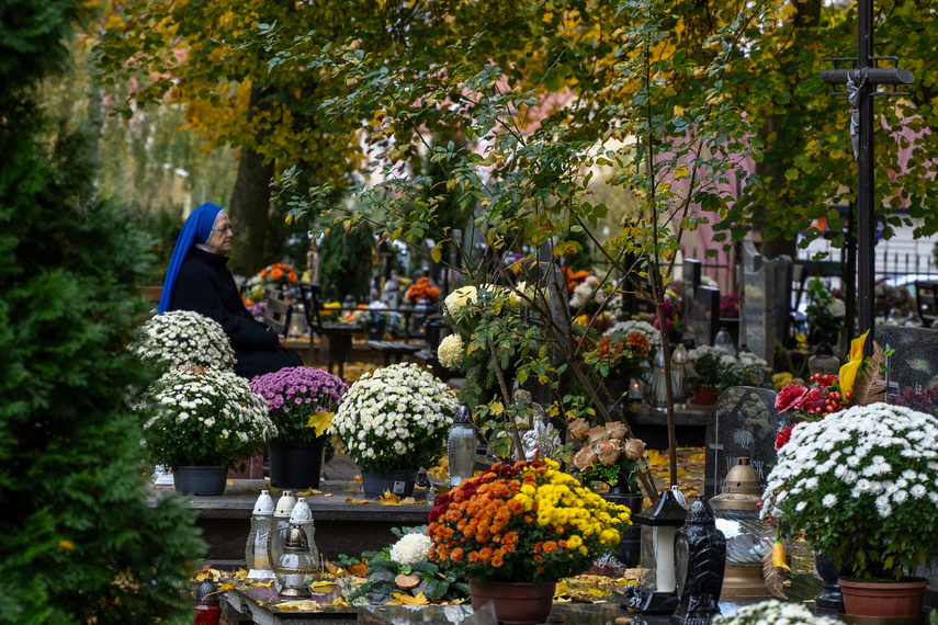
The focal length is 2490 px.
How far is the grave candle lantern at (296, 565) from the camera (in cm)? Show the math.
Endpoints: (291, 523), (304, 598)
Physical span: about 31.7 cm
Span in pixels = sqrt((304 - 291)^2 + (598 - 523)^2) = 76 px
Depth = focal length * physical span / span in pixels = 2490 * 31.7 / 76 = 1038.6 cm
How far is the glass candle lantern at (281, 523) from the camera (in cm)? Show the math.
Endpoints: (291, 491), (268, 559)
Physical span: about 31.5 cm
Span in pixels = sqrt((291 - 268)^2 + (559 - 491)^2) = 72 px
Depth = focal length * physical span / span in pixels = 2490 * 31.5 / 72 = 1089.4 cm
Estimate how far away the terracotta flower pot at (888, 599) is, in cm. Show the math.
Endpoints: (838, 582), (928, 582)
Physical span: about 30.7 cm
Span in pixels = 928 - 838 = 90 px
Depth = focal length * physical span / span in pixels = 2490 * 30.7 / 90 = 849.4 cm
